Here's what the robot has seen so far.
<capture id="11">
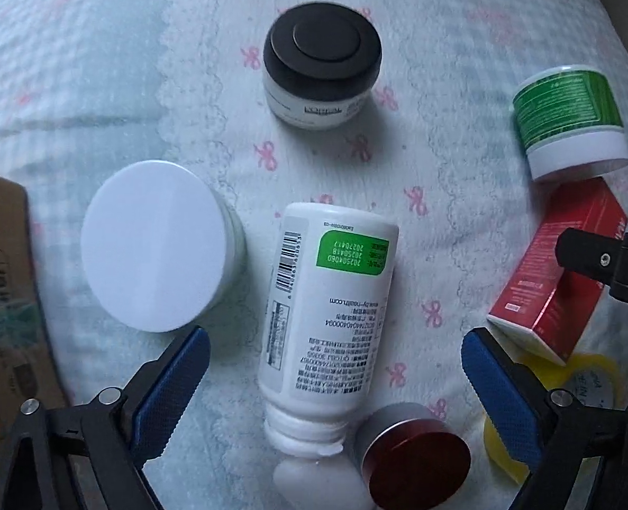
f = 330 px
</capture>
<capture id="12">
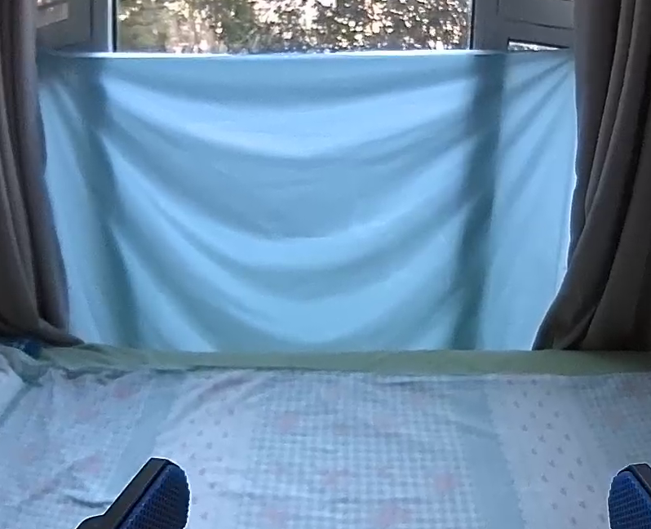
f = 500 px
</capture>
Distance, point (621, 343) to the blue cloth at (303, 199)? 79.6 cm
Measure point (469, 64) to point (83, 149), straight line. 91.6 cm
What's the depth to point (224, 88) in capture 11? 15.2 cm
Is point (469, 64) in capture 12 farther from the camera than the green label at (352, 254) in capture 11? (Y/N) Y
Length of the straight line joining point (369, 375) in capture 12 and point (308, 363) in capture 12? 13.0 cm
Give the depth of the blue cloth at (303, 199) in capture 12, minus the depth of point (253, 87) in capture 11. 97.9 cm
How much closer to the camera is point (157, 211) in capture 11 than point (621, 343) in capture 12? 87.5 cm
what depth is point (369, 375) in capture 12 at 94.4 cm
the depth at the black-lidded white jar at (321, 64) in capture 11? 11.4 cm
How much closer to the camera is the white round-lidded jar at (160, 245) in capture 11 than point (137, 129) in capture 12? 98.3 cm
